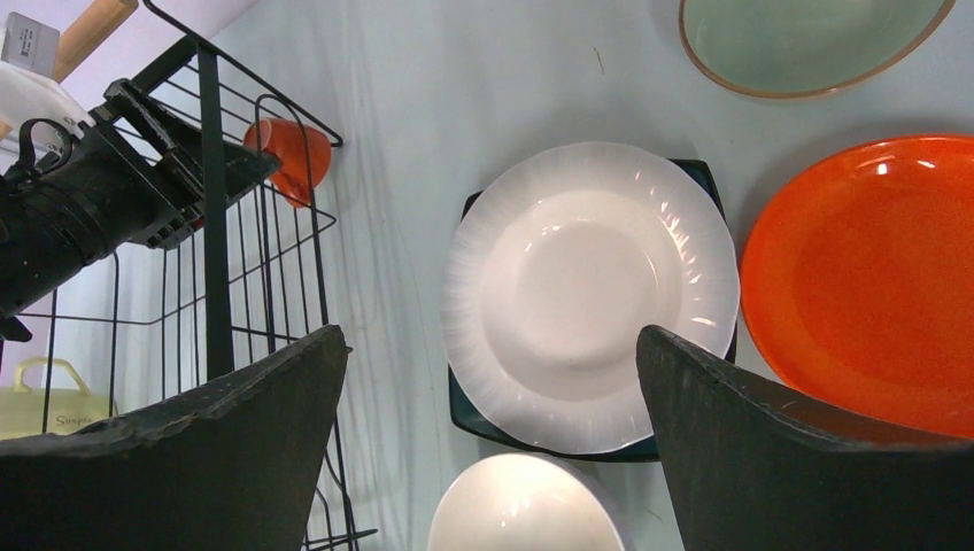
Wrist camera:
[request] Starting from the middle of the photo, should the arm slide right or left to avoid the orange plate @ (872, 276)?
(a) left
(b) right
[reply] a
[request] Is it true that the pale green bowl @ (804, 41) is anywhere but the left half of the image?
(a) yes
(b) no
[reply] a
